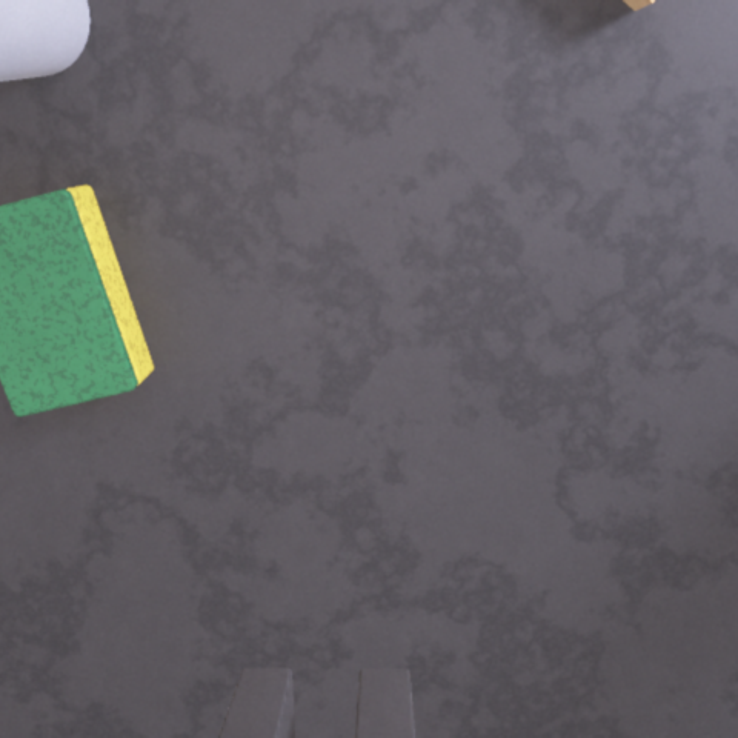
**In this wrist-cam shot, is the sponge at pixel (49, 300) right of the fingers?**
no

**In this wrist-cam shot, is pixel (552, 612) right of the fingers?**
yes

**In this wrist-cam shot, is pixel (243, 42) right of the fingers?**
no

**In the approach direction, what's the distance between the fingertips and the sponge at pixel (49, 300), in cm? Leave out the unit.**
20.4

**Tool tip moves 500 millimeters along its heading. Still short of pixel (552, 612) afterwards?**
no

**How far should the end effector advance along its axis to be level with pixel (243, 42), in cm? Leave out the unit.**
23.2

